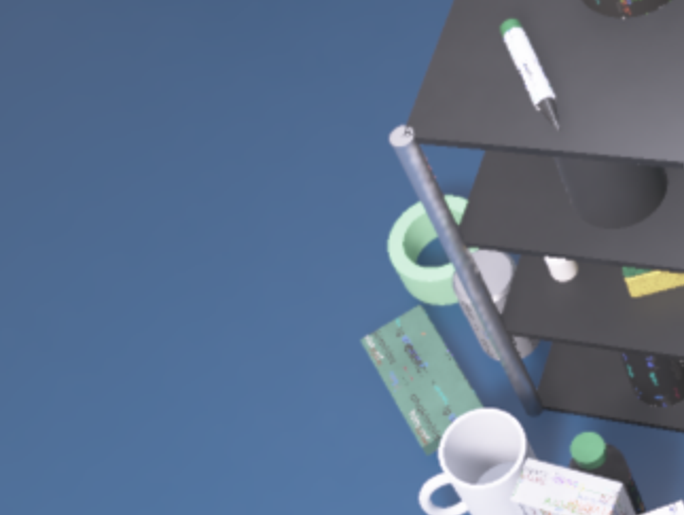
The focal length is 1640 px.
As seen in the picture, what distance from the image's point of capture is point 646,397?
5.182ft

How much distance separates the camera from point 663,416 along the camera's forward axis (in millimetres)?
1586

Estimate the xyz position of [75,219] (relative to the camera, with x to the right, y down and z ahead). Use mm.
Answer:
(-324, -46, 1990)

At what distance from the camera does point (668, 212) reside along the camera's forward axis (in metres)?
1.346

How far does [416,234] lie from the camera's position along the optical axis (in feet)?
5.831

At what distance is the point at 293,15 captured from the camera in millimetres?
2057

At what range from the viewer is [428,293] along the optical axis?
173.6 centimetres

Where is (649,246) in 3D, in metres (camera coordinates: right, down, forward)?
(0.250, -0.009, 1.334)

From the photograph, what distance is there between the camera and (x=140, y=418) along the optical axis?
1.798m

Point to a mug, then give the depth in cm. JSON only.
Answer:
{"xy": [483, 460], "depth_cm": 160.5}

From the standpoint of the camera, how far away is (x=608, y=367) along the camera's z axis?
163.4cm
